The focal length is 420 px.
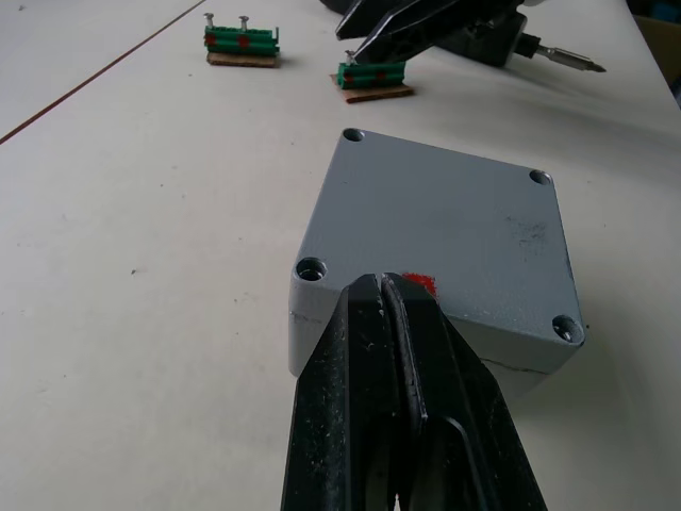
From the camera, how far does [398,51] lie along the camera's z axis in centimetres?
24.4

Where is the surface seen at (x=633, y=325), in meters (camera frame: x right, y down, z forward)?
(0.126, 0.031, 0.177)

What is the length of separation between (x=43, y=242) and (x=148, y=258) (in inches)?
1.70

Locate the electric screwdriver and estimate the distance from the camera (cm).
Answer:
[499, 45], 30.6 cm

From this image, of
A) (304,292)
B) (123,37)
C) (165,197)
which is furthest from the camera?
(123,37)

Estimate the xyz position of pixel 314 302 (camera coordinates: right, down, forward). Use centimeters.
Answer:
(-0.6, 1.3, 10.8)

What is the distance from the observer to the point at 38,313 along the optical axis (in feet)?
0.487

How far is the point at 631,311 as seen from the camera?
0.182 meters

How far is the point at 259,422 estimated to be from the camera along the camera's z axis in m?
0.134

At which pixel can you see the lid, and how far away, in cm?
(447, 218), 12.4 cm

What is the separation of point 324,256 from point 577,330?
0.216 ft

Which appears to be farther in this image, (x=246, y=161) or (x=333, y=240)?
(x=246, y=161)

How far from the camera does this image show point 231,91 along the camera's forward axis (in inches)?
10.02

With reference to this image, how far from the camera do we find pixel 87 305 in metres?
0.153

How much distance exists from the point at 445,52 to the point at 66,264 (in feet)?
0.974

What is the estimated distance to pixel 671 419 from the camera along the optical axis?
151mm

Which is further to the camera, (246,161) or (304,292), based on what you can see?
(246,161)

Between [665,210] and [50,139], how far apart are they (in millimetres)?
330

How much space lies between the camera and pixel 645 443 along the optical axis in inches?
5.69
